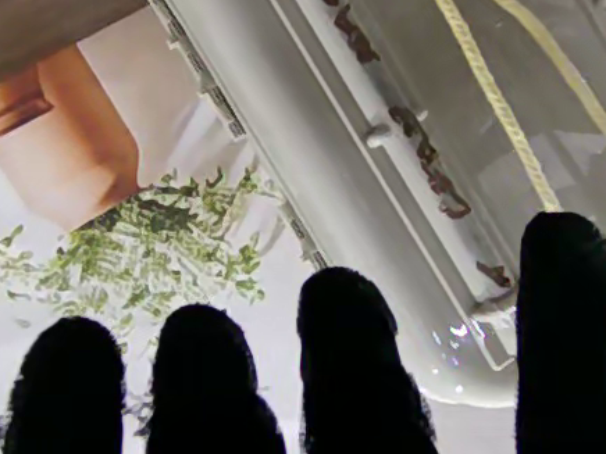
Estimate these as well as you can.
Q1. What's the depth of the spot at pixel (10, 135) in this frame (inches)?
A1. 20.8

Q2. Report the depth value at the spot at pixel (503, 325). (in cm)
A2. 29.3

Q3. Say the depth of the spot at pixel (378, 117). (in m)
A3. 0.289

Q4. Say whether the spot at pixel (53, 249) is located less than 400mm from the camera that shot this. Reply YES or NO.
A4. NO

